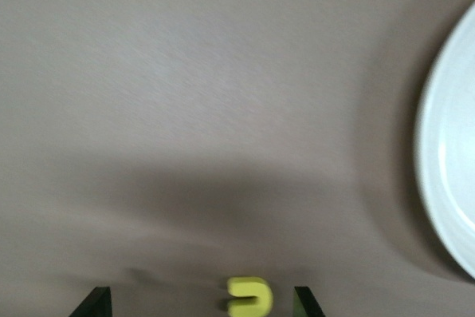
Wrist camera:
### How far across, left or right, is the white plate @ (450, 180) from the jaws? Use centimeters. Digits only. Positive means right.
+14.2

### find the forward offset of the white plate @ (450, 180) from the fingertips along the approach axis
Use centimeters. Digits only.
1.8

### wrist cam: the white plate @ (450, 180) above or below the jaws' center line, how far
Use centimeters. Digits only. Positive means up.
+5.9

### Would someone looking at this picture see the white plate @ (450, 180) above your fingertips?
yes

